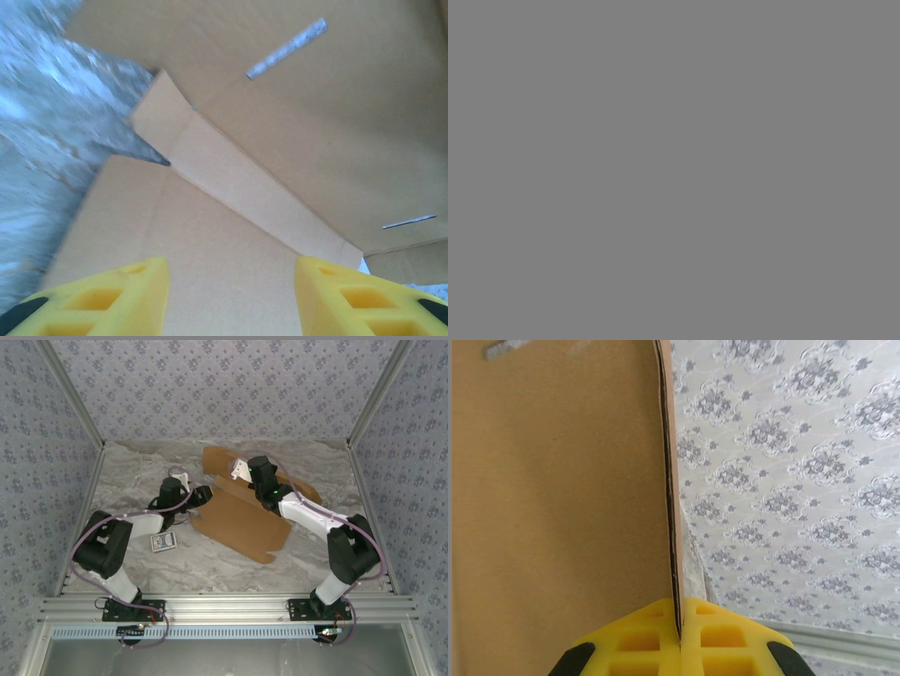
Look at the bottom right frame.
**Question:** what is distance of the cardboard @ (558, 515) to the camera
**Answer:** It's roughly 5.9 inches from the lens.

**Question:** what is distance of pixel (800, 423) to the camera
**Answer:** It's roughly 14.0 inches from the lens.

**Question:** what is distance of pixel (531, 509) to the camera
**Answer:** It's roughly 6.1 inches from the lens.

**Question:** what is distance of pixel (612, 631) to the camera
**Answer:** It's roughly 2.7 inches from the lens.

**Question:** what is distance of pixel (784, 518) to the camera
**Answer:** It's roughly 17.4 inches from the lens.

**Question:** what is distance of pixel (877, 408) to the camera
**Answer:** It's roughly 12.4 inches from the lens.

